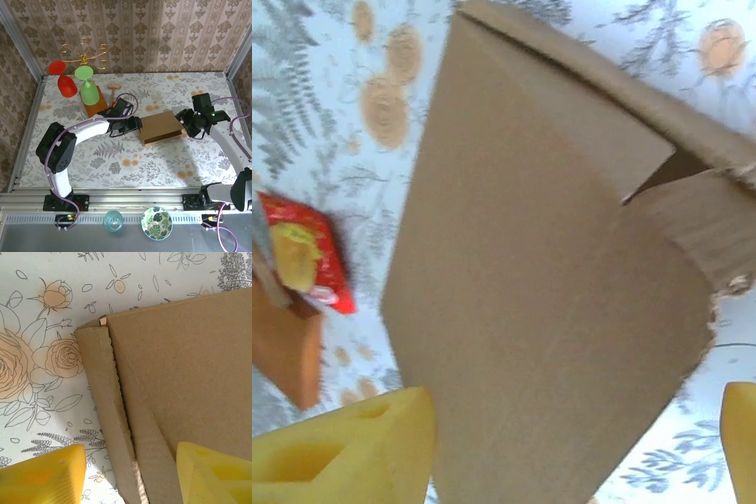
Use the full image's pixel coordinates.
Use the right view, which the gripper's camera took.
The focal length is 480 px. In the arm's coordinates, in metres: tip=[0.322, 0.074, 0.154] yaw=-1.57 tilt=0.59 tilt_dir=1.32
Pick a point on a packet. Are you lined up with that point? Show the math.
Packet: at (301, 249)
Going straight down, the gripper lands at: (750, 224)
Offset right in the picture ~ -0.338 m
Offset up in the picture ~ -0.065 m
Picture right, in the arm's axes = (cos(yaw), sin(yaw)) = (cos(-1.57), sin(-1.57)) = (0.001, -1.000)
Picture up, in the arm's axes = (-sin(yaw), cos(yaw)) = (1.000, 0.001)
Move = offset right * picture right + offset up * picture up = -0.338 * (0.001, -1.000) + (-0.065) * (1.000, 0.001) = (-0.065, 0.338) m
Goal = tip + move = (0.322, 0.074) + (-0.065, 0.338) = (0.257, 0.412) m
Distance to move = sqrt((-0.065)**2 + 0.338**2) = 0.344 m
Lined up (within 0.02 m)? 0.344 >= 0.02, so no
